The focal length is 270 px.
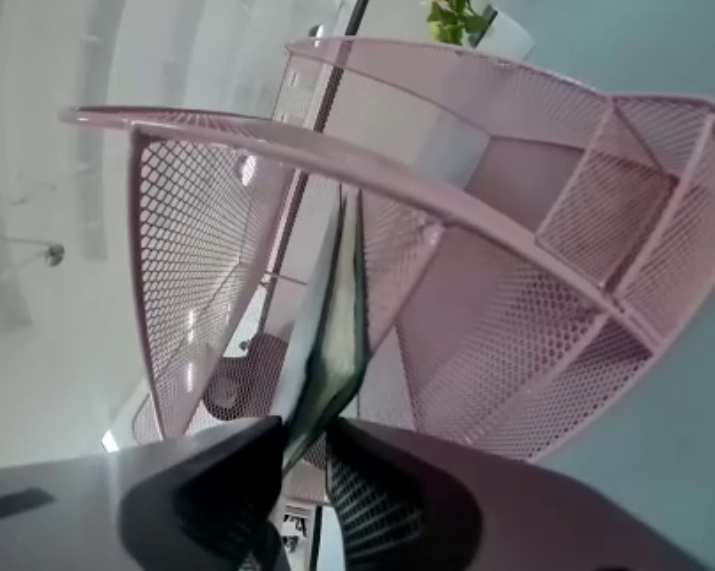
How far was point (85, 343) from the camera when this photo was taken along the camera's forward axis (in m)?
1.838

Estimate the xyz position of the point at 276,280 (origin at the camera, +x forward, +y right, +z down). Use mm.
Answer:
(731, -226, -16)

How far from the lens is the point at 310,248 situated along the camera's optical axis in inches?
26.88

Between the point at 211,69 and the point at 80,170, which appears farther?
the point at 211,69

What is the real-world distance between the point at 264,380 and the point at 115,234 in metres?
3.516

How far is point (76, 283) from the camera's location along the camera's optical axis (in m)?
2.112

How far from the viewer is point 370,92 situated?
510mm

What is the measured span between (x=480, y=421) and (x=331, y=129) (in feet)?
1.939

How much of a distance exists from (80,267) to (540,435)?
3.971 metres

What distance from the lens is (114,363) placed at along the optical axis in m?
1.973

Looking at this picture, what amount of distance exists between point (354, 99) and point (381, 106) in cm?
5.9

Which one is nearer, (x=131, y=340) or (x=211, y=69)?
(x=131, y=340)

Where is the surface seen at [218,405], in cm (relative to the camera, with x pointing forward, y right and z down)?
(85.3, -50.2, 45.1)

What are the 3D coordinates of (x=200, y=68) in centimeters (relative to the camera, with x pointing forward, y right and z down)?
(283.4, -211.7, -320.9)

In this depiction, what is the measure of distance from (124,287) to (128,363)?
3.694 ft

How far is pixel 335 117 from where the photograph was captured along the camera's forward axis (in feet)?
1.758

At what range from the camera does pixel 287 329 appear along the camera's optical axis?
2.700 feet

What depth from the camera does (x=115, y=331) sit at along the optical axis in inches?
86.47

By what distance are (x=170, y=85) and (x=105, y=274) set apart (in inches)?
105.52

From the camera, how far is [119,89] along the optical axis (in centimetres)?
184.4
